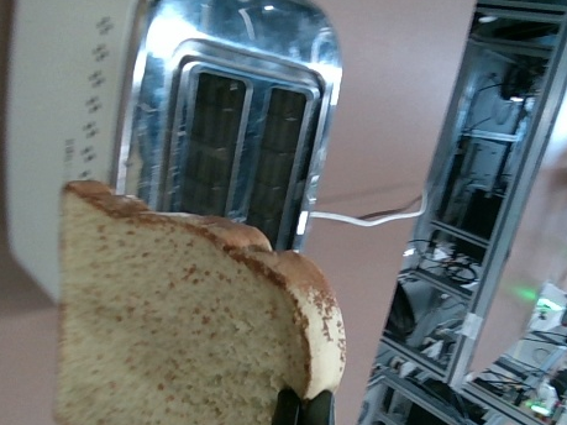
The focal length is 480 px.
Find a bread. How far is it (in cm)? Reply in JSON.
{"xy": [192, 320], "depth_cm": 16.5}
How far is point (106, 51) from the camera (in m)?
0.23
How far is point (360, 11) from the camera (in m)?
0.57
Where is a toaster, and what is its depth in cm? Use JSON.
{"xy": [176, 79], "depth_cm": 23.4}
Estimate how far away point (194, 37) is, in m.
0.23
